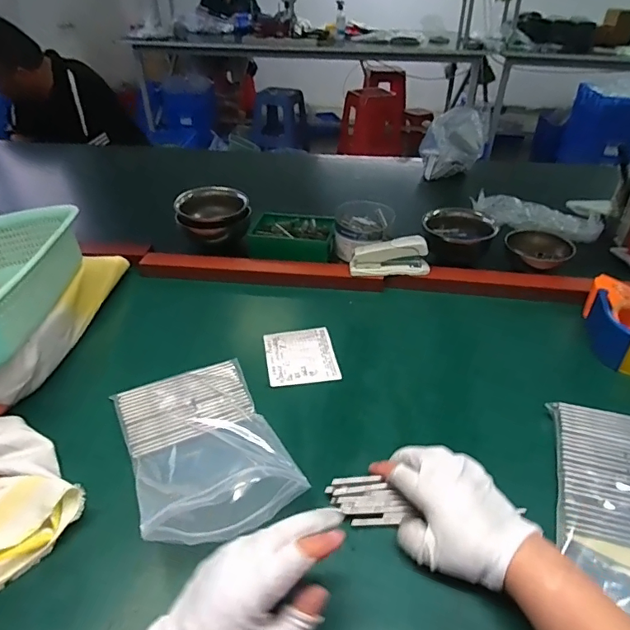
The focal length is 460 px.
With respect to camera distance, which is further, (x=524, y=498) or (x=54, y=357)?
(x=54, y=357)

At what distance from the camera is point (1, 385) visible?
51.2cm

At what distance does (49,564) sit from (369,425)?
1.082 feet

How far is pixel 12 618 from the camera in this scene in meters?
0.374

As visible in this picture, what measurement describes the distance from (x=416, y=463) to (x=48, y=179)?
165.0 centimetres

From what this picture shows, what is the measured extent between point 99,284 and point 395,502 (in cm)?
52.3

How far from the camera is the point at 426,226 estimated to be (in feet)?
2.672

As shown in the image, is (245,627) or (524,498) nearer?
(245,627)

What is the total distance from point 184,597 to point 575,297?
2.113 feet

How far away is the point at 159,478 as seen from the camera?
1.433 ft

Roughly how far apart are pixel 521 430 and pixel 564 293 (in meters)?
0.277

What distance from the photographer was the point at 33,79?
66.35 inches

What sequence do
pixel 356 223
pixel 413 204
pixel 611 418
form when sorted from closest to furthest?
pixel 611 418 → pixel 356 223 → pixel 413 204

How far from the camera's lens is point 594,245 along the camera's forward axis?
84.3cm

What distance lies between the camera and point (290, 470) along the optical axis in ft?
1.422

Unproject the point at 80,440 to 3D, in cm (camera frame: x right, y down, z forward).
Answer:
(-25.2, 13.6, 50.4)

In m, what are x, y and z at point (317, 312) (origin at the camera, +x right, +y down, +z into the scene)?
(0.005, -0.002, 0.701)

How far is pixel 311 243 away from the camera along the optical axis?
2.624ft

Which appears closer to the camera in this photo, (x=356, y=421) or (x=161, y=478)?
(x=161, y=478)

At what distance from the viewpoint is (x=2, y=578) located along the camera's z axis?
388 millimetres

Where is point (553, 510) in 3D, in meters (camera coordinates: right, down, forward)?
(0.227, 0.186, 0.425)

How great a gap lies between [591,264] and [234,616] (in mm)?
828

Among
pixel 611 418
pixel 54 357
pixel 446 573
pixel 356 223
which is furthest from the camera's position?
pixel 356 223
